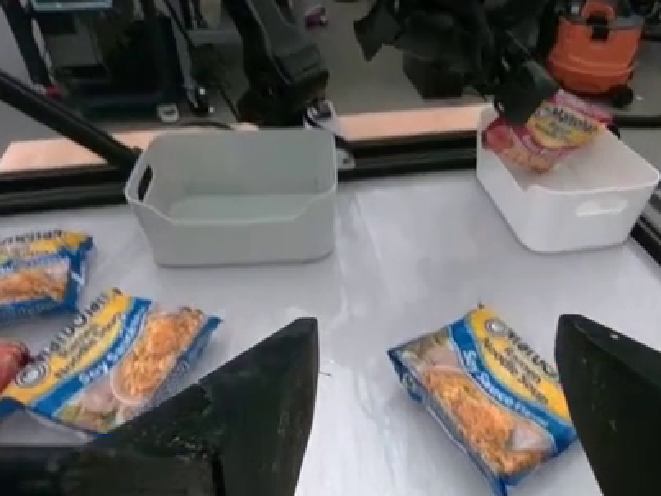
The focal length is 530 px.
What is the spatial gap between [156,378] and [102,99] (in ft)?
8.518

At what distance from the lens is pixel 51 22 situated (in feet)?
8.132

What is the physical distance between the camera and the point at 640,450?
7.2 centimetres

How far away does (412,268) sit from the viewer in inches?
20.59

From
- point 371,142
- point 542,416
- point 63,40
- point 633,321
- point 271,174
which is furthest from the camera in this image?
point 63,40

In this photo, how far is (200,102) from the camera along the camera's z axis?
2.681m

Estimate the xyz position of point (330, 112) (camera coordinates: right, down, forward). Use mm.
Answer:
(2, -185, 729)

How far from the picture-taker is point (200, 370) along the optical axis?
435mm

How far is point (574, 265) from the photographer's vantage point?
20.30 inches

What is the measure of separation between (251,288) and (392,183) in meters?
0.235

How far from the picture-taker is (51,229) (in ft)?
1.944

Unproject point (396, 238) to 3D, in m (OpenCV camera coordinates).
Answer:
(0.071, -0.010, 0.559)

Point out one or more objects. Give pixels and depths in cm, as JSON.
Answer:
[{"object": "blue-and-yellow packet", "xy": [489, 394], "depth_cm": 36.7}]

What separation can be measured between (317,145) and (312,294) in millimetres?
175

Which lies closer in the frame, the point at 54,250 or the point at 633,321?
the point at 633,321

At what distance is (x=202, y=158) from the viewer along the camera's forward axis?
0.592 metres

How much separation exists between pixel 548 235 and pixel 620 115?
2560mm

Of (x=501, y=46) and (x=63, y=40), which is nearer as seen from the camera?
(x=501, y=46)
